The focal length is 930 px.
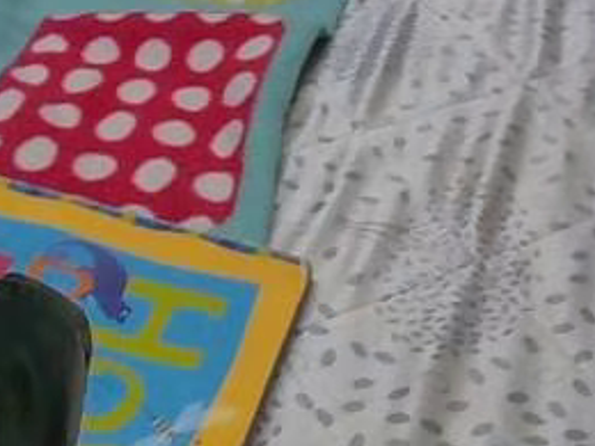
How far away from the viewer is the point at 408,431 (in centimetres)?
33.4

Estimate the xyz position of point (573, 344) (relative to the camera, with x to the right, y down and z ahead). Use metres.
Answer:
(0.109, 0.049, 0.365)

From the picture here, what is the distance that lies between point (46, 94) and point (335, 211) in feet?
0.510

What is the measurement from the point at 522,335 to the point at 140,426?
0.505 ft

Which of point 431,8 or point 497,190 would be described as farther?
point 431,8

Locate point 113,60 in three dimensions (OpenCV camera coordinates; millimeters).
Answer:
(-93, -81, 484)

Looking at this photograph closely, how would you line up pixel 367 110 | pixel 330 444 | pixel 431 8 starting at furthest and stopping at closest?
pixel 431 8 > pixel 367 110 > pixel 330 444

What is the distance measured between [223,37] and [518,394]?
0.241 m

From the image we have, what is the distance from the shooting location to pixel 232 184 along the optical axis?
16.50 inches

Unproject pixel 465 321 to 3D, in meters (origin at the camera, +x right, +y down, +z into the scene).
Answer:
(0.068, 0.040, 0.373)

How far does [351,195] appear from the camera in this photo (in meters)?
0.423

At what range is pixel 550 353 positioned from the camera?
1.186 ft

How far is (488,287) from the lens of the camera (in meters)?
0.388

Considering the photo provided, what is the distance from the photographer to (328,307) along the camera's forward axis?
37.6 cm

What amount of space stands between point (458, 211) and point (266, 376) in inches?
5.11

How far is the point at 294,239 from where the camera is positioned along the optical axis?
15.86 inches

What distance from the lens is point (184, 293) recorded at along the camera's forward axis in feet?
1.203

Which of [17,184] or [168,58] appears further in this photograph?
[168,58]

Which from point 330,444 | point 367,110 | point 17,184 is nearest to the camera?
point 330,444

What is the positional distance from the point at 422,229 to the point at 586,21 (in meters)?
0.202

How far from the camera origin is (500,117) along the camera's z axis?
0.469 metres

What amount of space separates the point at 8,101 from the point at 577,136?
276mm

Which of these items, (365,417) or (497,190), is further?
(497,190)
